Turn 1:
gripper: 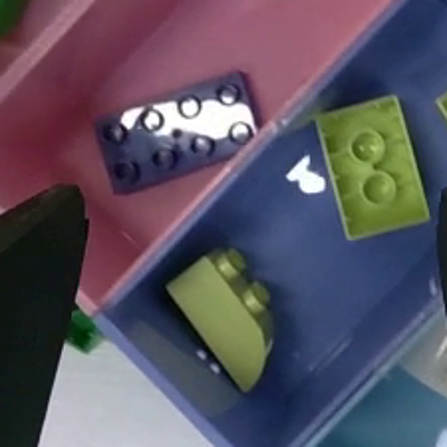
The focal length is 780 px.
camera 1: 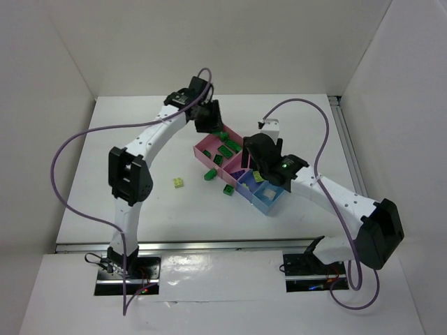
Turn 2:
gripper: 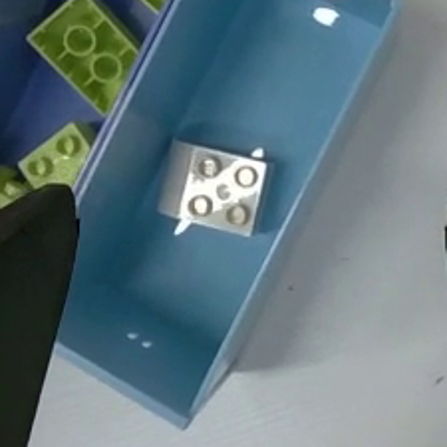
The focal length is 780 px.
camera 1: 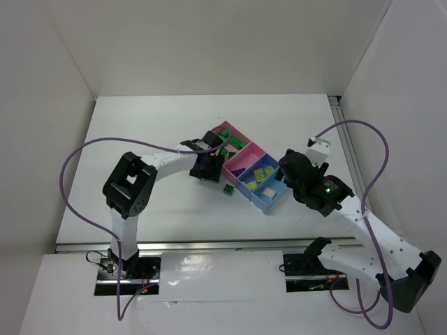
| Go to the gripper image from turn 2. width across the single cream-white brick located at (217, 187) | 4.1 cm |
